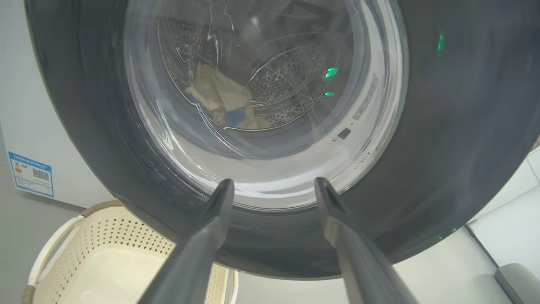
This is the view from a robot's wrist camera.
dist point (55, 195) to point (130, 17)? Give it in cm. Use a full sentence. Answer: A straight line from point (55, 195) to point (130, 17) would be 38 centimetres long.
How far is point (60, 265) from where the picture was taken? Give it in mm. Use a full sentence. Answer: Along the camera's viewing axis, point (60, 265) is 275 millimetres out.
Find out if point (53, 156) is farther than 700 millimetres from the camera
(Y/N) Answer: N.
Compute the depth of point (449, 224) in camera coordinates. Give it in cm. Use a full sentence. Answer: The distance between the lens and point (449, 224) is 19 centimetres.
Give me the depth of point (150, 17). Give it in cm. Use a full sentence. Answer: The camera is separated from point (150, 17) by 22 centimetres.
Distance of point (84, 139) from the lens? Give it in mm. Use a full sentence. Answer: From the viewpoint of this photo, point (84, 139) is 229 millimetres away.
